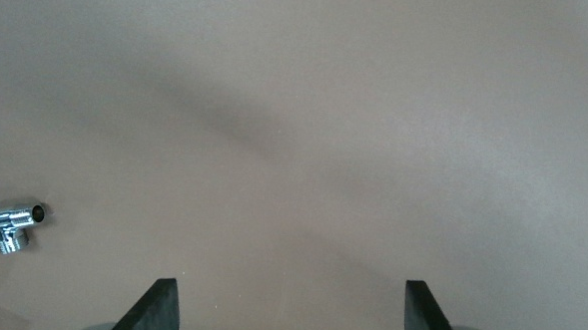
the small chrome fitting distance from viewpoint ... 30.6 centimeters
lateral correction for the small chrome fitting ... Left
